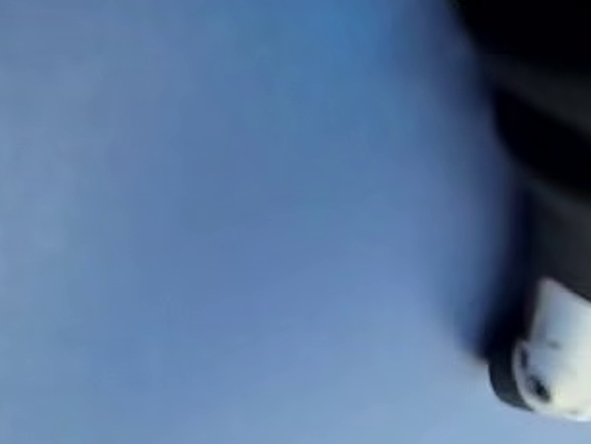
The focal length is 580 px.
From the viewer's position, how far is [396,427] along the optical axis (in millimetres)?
77

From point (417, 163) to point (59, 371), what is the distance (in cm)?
4.2

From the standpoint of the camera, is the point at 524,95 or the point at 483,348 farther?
the point at 483,348

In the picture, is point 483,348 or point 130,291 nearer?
point 130,291

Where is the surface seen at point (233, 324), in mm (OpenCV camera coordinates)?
(-6, 11, 62)

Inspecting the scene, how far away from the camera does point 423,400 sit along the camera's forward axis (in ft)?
0.255

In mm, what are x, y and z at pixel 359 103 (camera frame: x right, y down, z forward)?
(6, -11, 57)

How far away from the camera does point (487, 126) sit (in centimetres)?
6.4

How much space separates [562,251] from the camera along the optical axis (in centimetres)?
5.9

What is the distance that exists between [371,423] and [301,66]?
0.152 feet

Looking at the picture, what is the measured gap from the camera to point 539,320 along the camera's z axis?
6.7 cm

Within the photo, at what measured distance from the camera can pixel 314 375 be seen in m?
0.068

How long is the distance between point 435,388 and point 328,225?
1.27 inches

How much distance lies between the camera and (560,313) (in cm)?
6.3

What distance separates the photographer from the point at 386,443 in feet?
0.255

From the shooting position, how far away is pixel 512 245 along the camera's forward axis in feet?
0.238

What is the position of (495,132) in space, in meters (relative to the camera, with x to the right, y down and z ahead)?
(0.022, -0.010, 0.064)

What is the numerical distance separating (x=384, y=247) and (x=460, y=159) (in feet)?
0.042

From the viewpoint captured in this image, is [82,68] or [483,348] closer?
[82,68]

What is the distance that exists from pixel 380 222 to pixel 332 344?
0.051ft
